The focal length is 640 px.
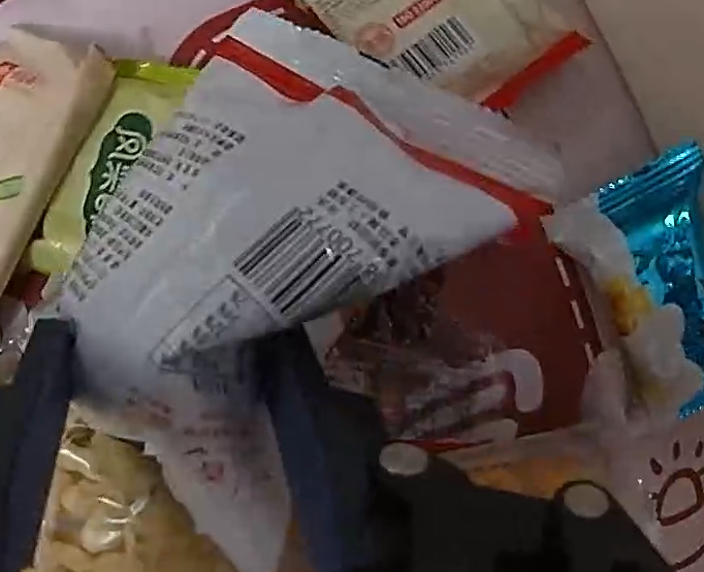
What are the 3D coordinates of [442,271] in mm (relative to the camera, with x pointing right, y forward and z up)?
(25, 174, 4)

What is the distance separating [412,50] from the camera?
6.55 inches

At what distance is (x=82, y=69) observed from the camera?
145 mm

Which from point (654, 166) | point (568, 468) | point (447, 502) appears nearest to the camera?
point (447, 502)

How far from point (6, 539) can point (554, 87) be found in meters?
0.181

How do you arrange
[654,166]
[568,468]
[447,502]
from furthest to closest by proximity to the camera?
1. [654,166]
2. [568,468]
3. [447,502]

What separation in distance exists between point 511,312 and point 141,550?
0.375 ft

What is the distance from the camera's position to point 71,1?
0.174 meters

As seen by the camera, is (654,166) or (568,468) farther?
(654,166)

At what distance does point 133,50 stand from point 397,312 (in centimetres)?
11.1

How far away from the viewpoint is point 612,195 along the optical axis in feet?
0.551

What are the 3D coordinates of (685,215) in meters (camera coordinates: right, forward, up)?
(0.094, 0.156, 0.014)

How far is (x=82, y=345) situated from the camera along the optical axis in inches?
4.35

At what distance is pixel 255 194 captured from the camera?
0.107m

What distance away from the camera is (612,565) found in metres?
0.072

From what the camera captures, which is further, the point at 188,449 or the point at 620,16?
the point at 620,16

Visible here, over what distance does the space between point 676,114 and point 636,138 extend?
2.3 cm

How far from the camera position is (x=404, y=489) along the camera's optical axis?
0.082 m

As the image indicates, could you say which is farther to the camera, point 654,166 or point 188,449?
point 654,166

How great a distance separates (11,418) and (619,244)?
0.149 metres

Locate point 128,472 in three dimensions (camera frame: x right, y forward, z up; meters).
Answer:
(-0.045, 0.126, -0.041)

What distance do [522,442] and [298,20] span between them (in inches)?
5.28

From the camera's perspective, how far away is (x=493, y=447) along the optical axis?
14.6 centimetres
